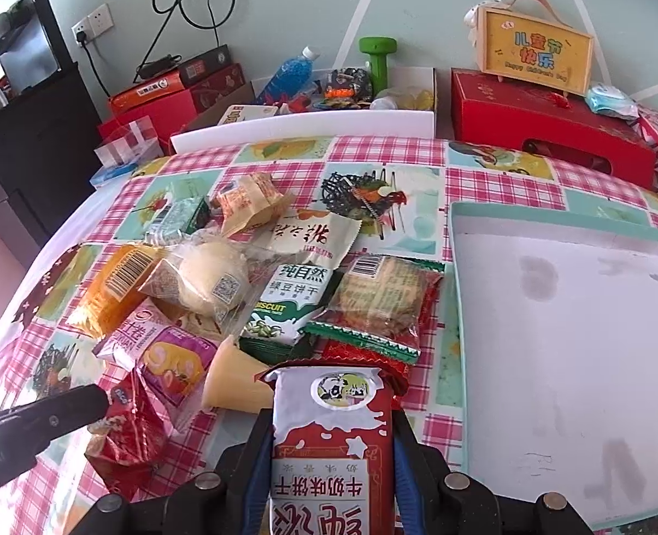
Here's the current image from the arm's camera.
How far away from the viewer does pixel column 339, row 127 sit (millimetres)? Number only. 416
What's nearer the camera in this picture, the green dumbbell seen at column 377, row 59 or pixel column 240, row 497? pixel column 240, row 497
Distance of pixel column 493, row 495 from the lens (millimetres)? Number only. 61
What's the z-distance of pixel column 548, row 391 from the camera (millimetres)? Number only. 159
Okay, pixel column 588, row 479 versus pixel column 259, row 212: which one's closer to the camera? pixel column 588, row 479
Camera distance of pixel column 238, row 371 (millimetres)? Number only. 170
